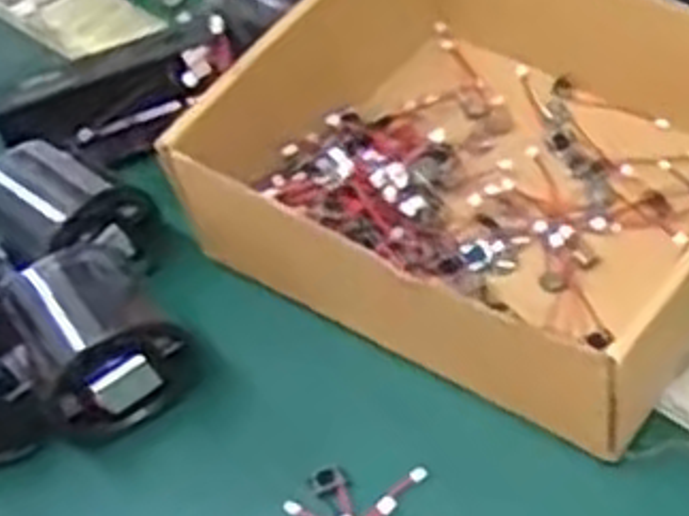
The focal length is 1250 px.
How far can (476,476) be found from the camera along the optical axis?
48.3 centimetres

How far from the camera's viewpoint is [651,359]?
0.466 metres

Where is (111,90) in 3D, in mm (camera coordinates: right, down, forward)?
(-99, -74, 588)

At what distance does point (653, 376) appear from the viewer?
0.473 m

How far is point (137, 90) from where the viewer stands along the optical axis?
59.4 cm

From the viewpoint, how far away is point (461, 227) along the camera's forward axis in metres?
0.542

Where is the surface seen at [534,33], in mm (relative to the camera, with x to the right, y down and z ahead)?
(90, -108, 592)

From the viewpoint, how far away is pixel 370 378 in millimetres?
513

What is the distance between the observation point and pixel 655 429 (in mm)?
472

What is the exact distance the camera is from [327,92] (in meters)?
0.602

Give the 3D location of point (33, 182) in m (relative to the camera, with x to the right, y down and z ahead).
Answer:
(-0.122, -0.031, 0.549)

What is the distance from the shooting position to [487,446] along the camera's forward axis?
488 millimetres

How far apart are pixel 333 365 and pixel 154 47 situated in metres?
0.167
